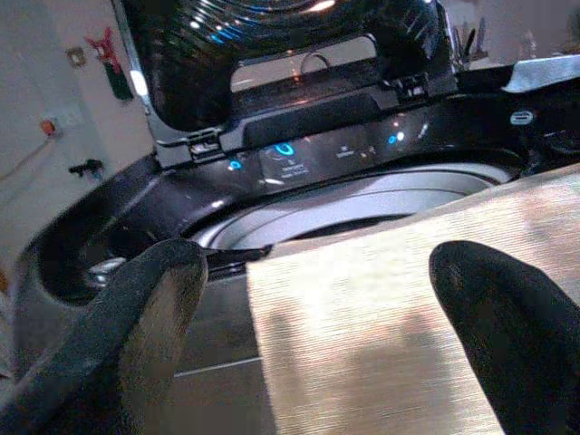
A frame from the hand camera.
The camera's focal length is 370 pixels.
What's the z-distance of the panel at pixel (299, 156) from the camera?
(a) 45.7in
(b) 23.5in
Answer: b
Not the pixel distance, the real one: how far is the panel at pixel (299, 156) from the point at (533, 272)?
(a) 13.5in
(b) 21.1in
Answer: b
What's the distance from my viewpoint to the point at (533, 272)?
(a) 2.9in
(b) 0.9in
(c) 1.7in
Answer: a
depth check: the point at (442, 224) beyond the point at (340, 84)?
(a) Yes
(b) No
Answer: b
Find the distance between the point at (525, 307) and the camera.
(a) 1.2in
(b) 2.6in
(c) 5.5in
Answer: b
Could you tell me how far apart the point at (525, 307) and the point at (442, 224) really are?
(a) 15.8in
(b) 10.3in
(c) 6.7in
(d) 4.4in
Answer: d
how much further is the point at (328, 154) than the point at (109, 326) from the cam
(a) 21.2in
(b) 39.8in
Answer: a
